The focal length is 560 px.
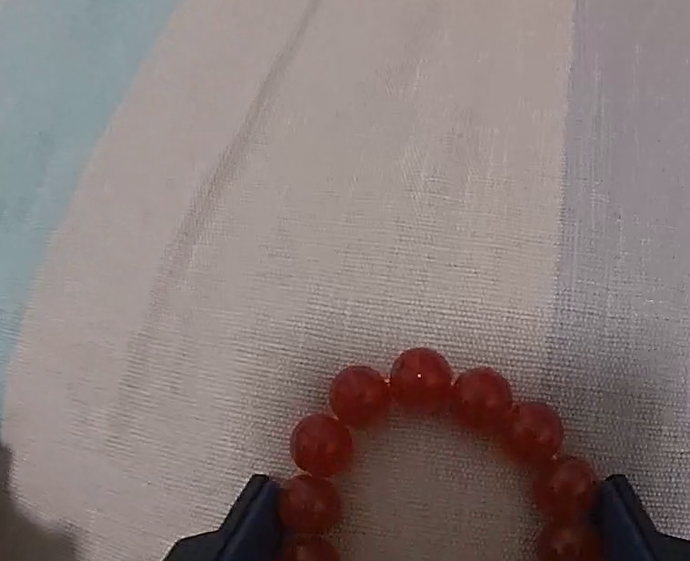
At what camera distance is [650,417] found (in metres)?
0.110

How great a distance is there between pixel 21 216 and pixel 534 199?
0.161 meters

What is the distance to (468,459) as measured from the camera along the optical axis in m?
0.114

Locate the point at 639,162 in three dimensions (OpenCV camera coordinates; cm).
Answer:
(7.9, -3.5, 13.7)

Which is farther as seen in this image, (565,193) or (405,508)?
(565,193)

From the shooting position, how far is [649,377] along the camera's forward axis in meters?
0.114

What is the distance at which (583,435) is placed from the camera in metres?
0.111

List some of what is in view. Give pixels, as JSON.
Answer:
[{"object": "red bracelet", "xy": [439, 527]}]

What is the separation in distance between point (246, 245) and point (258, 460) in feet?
0.179

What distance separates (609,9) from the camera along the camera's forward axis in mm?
162

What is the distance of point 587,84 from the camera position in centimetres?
15.0

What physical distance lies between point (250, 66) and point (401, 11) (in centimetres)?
5.2

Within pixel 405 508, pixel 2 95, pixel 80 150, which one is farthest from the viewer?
pixel 2 95

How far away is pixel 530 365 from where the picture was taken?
0.393 feet

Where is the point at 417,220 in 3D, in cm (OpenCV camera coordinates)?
(1.8, -1.5, 13.9)

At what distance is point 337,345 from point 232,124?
78 millimetres

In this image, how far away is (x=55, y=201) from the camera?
0.165m

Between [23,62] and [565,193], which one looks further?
[23,62]
